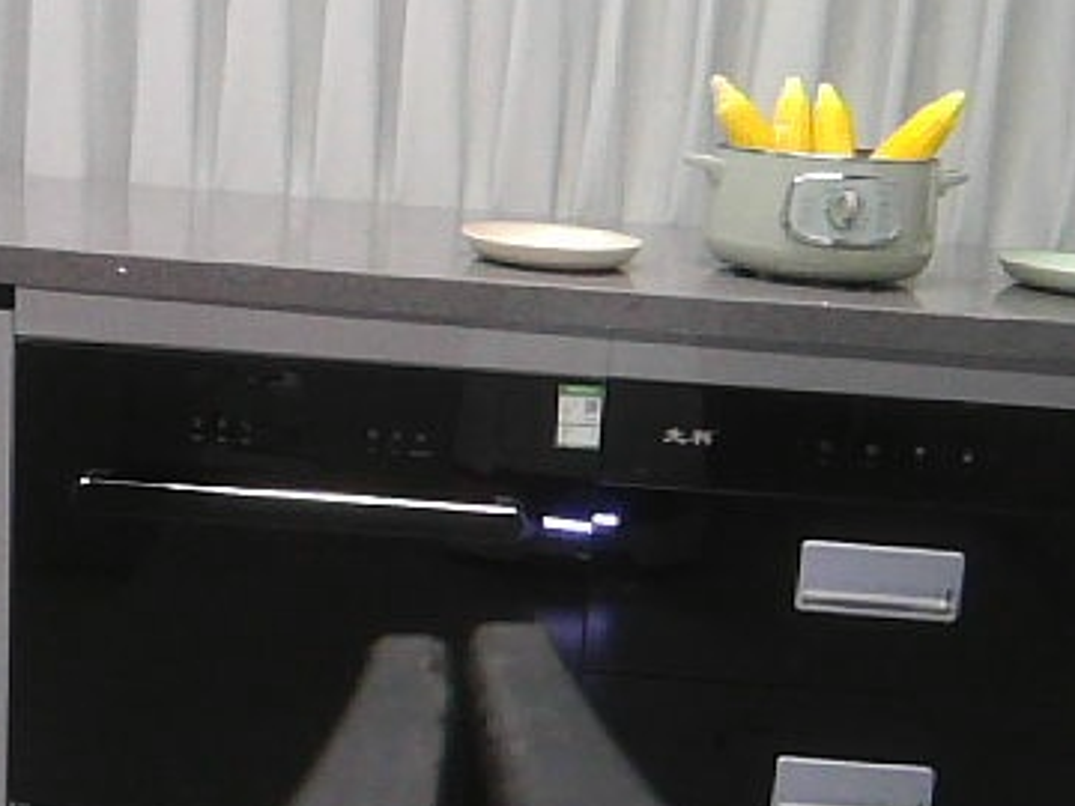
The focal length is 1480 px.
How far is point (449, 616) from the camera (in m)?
1.478
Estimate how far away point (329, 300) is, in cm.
141.5
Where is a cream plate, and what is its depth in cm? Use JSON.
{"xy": [524, 243], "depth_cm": 160.0}
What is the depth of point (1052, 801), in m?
1.524
